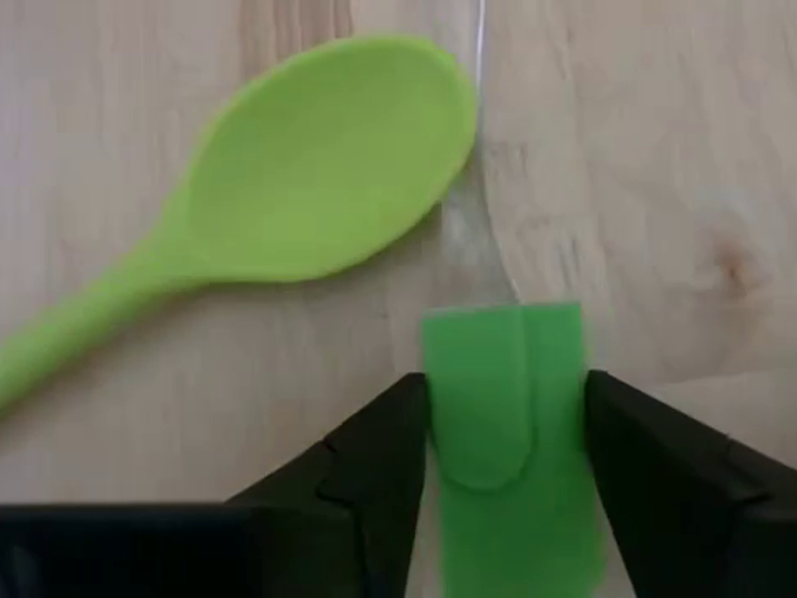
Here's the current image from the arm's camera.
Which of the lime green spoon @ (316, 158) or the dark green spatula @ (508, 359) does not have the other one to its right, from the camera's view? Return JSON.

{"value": "the dark green spatula"}

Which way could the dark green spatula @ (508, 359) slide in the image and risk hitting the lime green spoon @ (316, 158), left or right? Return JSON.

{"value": "left"}

